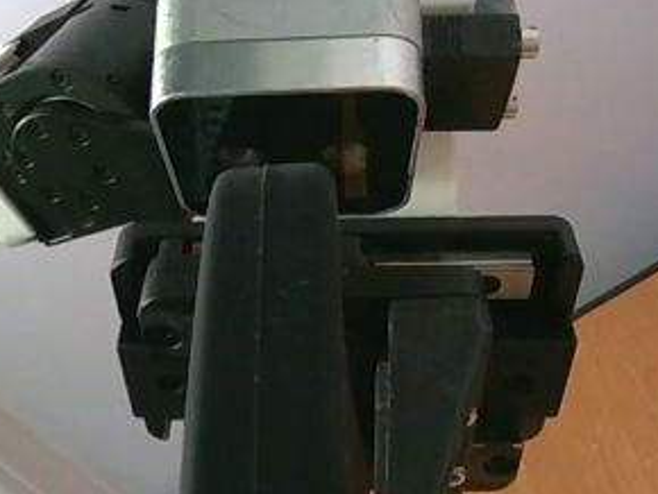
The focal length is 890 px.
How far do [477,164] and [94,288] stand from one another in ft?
1.139

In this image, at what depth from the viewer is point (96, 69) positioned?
0.253m

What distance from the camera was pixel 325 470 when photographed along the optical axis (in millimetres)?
65

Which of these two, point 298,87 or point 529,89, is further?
point 529,89

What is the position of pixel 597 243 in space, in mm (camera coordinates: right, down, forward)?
(222, -1, 764)

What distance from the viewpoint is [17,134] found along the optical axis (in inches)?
10.39

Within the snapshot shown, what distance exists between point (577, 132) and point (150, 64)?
20.41 inches

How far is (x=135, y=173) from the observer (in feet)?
0.857

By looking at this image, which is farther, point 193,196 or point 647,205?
point 647,205

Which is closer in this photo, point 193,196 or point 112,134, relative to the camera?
point 193,196

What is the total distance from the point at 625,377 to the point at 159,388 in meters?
0.477

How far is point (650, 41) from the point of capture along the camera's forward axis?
68.5 centimetres

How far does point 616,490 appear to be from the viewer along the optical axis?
54.5 cm

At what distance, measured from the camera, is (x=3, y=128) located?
0.881 ft

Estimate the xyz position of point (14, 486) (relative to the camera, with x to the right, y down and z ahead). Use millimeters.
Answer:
(-166, 126, 448)

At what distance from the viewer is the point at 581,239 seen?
2.500 feet

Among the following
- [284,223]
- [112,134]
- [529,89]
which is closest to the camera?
[284,223]

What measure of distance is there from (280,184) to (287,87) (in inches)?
1.86

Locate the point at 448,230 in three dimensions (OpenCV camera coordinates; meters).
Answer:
(0.025, -0.003, 0.196)

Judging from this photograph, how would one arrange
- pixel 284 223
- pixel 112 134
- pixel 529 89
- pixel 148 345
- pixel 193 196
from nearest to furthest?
pixel 284 223 < pixel 193 196 < pixel 148 345 < pixel 112 134 < pixel 529 89

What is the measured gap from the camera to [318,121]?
0.468 feet

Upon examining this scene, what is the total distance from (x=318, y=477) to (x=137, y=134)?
20.1cm

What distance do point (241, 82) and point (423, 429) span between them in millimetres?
70
